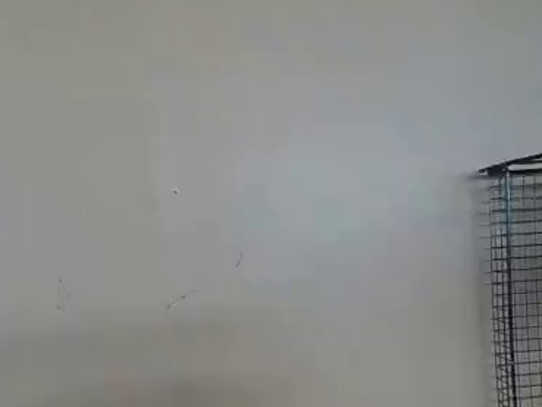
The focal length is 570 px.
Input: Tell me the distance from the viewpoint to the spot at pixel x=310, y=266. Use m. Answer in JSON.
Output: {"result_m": 0.608}
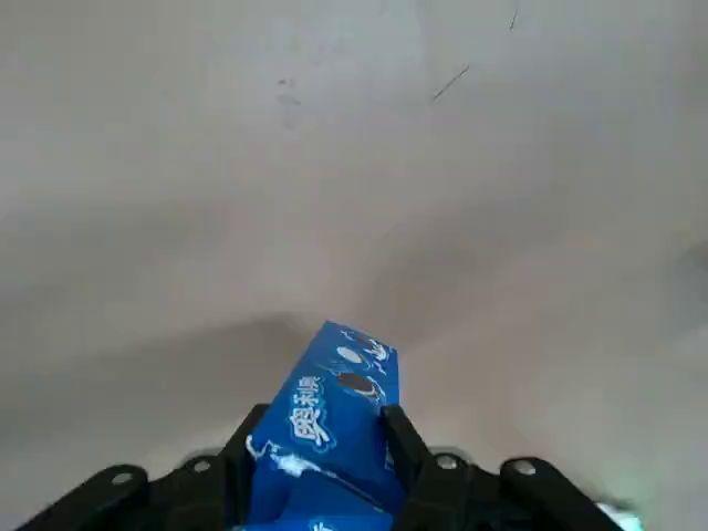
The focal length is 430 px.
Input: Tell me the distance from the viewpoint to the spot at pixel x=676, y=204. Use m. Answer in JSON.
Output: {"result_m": 0.443}
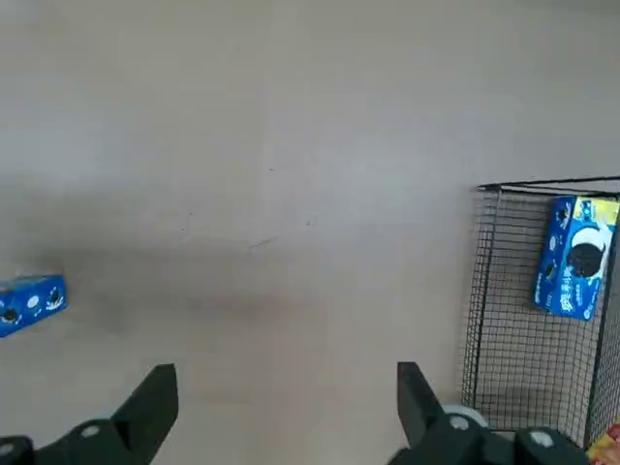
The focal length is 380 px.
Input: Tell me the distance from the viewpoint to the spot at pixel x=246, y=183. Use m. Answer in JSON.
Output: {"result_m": 0.586}
